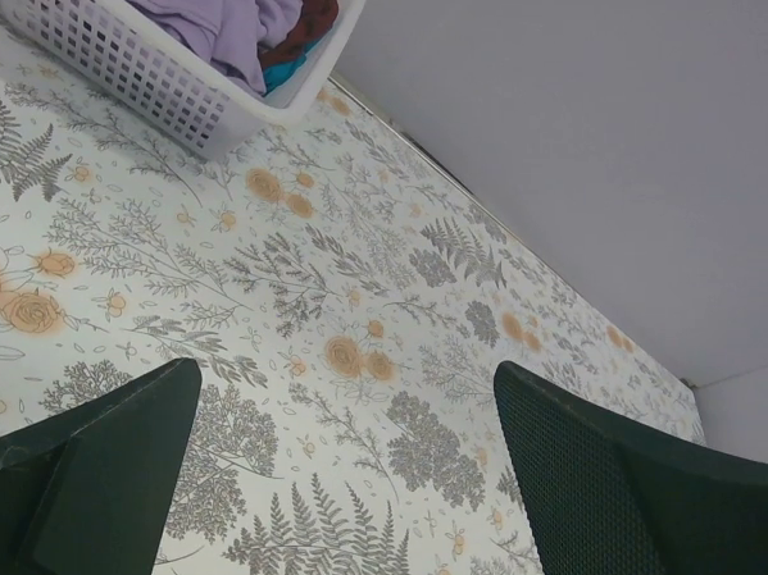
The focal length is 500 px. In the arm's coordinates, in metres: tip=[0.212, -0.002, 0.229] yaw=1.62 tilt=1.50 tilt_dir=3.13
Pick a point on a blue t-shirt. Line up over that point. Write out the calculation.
Blue t-shirt: pixel (283, 74)
Spot straight below the gripper: (124, 507)
Gap right in the picture ~ 0.030 m
Gap up in the picture ~ 0.377 m
Picture right, in the arm's axes = (cos(yaw), sin(yaw)) = (cos(1.62), sin(1.62)) = (-0.049, 0.999)
Picture up, in the arm's axes = (-sin(yaw), cos(yaw)) = (-0.999, -0.049)
Move = gap right * picture right + gap up * picture up = 0.030 * (-0.049, 0.999) + 0.377 * (-0.999, -0.049) = (-0.378, 0.011) m
Target = tip + move = (0.212, -0.002) + (-0.378, 0.011) = (-0.166, 0.009) m
Distance to move = sqrt((-0.378)**2 + 0.011**2) = 0.378 m
Already lined up (within 0.02 m)? 0.378 >= 0.02, so no
